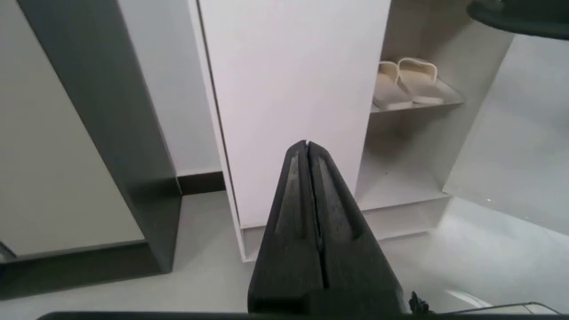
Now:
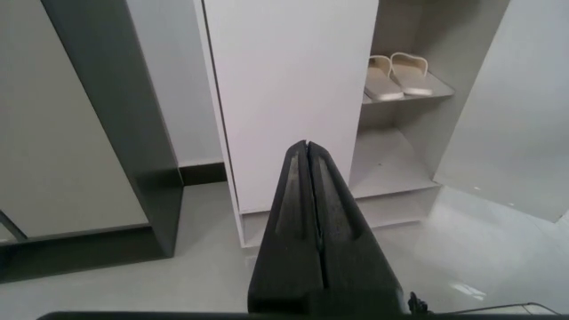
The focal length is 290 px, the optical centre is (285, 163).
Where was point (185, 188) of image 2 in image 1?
[183, 197]
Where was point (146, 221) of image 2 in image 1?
[141, 237]
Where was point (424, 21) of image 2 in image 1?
[432, 25]
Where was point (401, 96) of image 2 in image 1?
[410, 105]
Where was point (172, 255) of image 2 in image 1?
[169, 270]
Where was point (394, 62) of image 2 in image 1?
[401, 68]
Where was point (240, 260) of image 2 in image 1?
[241, 275]
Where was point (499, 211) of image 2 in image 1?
[509, 221]
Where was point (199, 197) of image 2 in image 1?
[198, 207]
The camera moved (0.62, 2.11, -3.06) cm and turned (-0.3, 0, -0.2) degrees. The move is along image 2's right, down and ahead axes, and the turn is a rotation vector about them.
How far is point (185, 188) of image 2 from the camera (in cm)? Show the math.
Same point in image 1: (183, 197)
Lens distortion: small
Without the rotation = (183, 197) rotated by (0.3, 0, 0.2) degrees = (183, 195)
Parallax in y = 195 - 188 = 7 px, too small to triangulate
Estimated depth ≈ 89.7 cm
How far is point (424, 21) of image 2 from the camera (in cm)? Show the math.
Same point in image 1: (432, 25)
Lens distortion: small
Without the rotation = (432, 25) rotated by (0.3, 0, 0.2) degrees = (433, 24)
Parallax in x = 433 - 424 = 9 px, too small to triangulate
Estimated depth ≈ 68.2 cm
